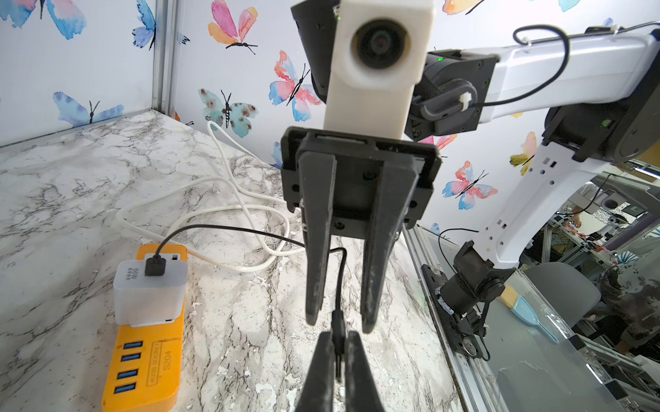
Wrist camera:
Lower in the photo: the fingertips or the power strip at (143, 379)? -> the power strip at (143, 379)
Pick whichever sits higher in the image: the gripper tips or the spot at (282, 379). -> the gripper tips
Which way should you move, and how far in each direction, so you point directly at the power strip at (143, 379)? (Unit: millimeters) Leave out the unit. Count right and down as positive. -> [-158, +116]
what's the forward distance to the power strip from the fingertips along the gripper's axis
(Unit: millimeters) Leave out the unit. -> 49
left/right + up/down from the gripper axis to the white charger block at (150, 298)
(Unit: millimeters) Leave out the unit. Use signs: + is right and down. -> [-161, +69]
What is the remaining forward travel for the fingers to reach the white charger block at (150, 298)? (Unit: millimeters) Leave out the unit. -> 86
